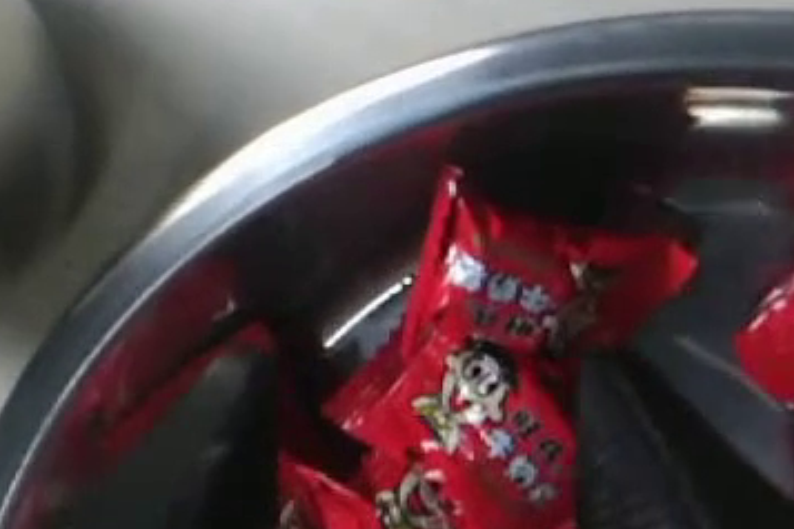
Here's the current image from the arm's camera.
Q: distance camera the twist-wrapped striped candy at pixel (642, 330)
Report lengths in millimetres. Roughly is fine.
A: No twist-wrapped striped candy visible
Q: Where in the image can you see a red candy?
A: (474, 452)
